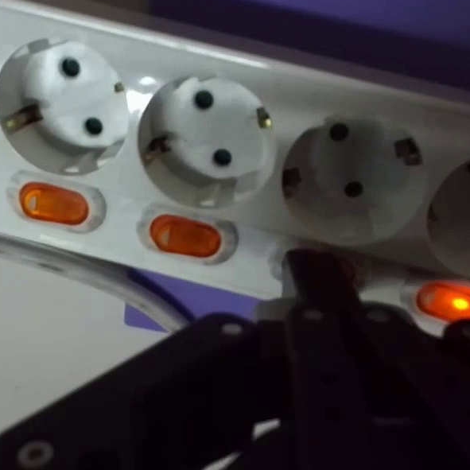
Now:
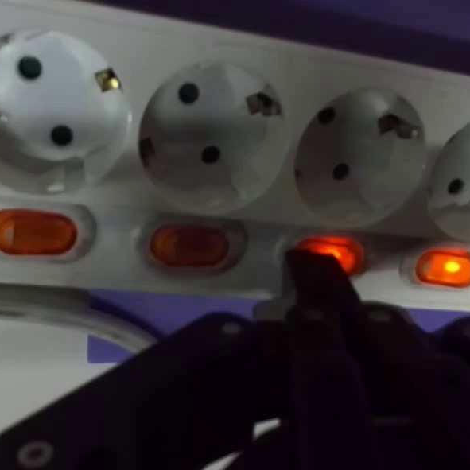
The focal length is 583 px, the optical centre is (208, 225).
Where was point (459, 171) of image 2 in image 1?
out of view
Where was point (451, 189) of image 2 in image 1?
out of view
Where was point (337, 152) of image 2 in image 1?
[350, 169]
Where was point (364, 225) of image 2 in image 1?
[356, 245]
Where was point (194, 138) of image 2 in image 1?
[207, 141]
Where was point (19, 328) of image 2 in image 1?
[71, 283]
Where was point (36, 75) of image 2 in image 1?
[77, 73]
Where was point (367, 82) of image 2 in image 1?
[359, 105]
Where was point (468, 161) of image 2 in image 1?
out of view
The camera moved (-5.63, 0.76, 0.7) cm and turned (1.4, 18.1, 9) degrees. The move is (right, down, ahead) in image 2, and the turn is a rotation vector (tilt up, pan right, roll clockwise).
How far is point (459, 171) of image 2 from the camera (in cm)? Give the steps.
Match in image 1: out of view, so can't triangulate
Estimated depth ~ 19.0 cm
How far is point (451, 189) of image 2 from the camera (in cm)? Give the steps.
Match in image 1: out of view, so can't triangulate
Estimated depth ~ 19.2 cm
